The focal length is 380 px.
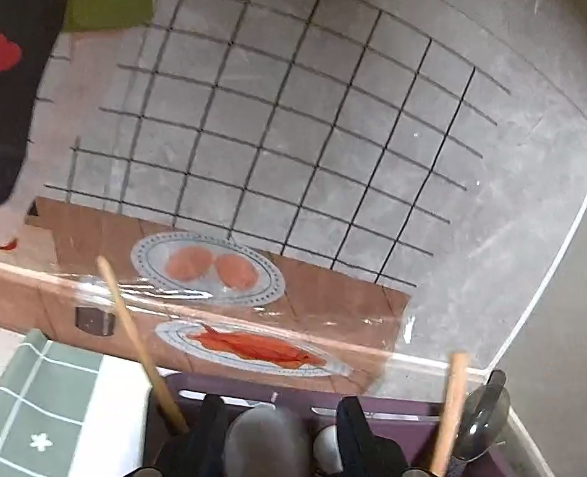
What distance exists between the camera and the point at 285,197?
0.864 feet

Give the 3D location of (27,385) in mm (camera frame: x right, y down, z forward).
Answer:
(-186, 94, 203)

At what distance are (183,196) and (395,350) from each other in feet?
0.739

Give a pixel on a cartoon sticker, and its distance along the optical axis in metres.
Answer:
(216, 136), 0.240 metres

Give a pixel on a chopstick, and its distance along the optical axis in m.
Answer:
[141,351], 0.131 m

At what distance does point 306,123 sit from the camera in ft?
0.807

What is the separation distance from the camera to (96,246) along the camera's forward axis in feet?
0.828

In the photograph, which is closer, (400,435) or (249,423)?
(249,423)

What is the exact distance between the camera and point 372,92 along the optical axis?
0.797 feet

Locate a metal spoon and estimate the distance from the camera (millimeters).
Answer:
(482, 426), 176 millimeters

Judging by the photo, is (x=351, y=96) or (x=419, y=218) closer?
(x=351, y=96)

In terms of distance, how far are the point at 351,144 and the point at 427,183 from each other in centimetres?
6.7

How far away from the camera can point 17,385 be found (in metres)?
0.197

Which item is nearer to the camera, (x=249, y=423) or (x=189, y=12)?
(x=249, y=423)

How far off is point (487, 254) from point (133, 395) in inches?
12.37

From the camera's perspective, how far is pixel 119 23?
0.654 ft

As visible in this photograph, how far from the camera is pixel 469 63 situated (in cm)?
24.1

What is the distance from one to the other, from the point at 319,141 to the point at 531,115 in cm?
18.4

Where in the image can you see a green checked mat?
(0, 469)

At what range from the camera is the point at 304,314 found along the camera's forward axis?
0.983 ft

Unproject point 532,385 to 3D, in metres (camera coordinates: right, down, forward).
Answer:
(0.241, 0.134, 0.303)

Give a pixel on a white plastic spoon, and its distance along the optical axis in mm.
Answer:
(262, 466), 123 mm
